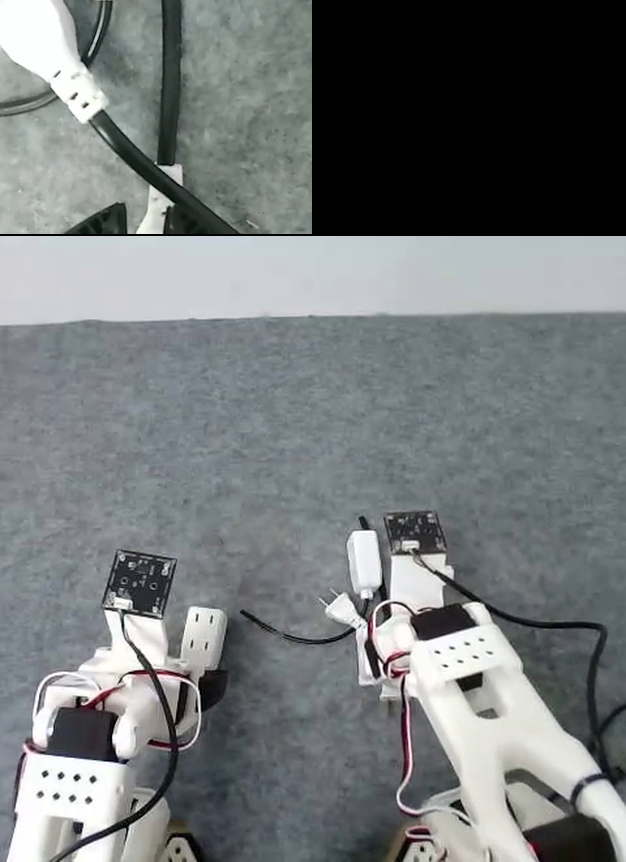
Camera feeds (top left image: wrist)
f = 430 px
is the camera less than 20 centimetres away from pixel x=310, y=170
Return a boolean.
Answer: true
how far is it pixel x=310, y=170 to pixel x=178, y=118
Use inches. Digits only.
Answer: 1.7
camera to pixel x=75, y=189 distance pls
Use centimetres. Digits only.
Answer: 13.6
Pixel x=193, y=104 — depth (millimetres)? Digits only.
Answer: 129
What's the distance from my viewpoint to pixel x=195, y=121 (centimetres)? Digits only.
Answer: 12.9
